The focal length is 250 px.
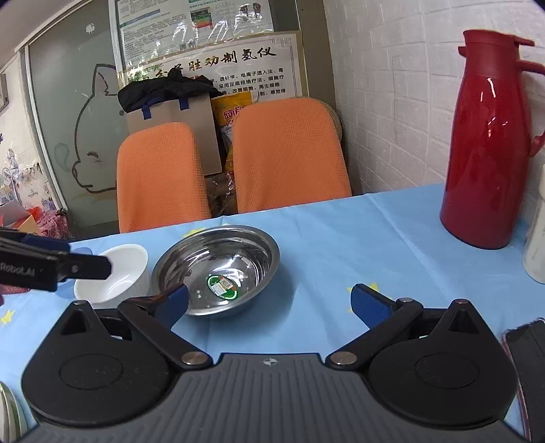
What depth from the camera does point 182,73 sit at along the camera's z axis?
3.418ft

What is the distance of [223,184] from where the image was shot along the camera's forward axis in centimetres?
108.7

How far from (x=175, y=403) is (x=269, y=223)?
0.356 metres

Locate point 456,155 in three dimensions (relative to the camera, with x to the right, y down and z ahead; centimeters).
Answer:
(25.2, -9.1, 27.2)

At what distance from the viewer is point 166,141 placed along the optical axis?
765mm

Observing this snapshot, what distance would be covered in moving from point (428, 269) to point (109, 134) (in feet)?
5.123

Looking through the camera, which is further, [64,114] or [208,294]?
[64,114]

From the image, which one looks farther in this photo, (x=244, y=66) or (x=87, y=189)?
(x=87, y=189)

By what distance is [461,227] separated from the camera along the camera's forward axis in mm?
283

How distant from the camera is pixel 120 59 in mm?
947

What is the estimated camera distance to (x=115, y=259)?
1.008 feet

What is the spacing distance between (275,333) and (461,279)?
21.9 cm

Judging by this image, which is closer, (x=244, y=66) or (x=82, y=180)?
(x=244, y=66)

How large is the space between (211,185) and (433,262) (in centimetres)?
96.0

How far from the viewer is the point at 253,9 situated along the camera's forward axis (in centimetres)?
88.9

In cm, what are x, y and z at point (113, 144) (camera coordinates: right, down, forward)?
(-91.9, -45.0, 122.2)

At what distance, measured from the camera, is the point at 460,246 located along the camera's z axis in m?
0.274
